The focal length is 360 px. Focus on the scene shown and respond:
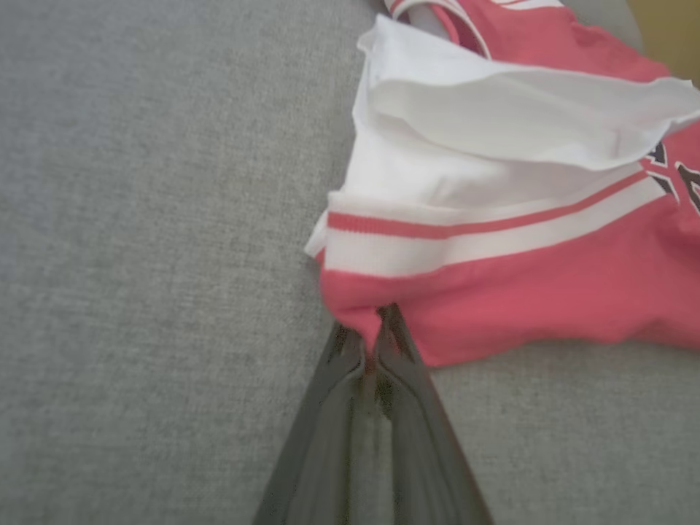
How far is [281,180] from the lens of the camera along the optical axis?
117mm

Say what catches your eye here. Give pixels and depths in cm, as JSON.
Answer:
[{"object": "garment", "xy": [558, 277], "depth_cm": 11.9}]

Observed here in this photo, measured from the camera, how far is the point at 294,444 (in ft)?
0.20

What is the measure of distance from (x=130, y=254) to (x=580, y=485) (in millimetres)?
150

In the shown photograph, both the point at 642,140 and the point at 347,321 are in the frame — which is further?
the point at 642,140

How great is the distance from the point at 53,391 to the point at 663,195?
0.22 m

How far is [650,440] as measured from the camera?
0.12 meters

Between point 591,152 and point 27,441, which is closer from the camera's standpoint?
point 27,441

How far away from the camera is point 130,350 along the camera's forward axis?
0.09 meters

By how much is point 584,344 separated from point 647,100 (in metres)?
0.09

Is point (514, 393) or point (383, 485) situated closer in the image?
point (383, 485)

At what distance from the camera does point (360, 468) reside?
0.291 feet

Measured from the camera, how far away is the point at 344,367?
0.08 metres

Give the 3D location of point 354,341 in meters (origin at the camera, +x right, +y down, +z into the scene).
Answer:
(0.001, 0.019, 0.085)

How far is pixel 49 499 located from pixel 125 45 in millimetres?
134

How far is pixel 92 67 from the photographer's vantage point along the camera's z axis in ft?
0.38

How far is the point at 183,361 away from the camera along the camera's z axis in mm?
88

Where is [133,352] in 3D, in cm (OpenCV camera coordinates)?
(-5.2, 2.2, 8.6)
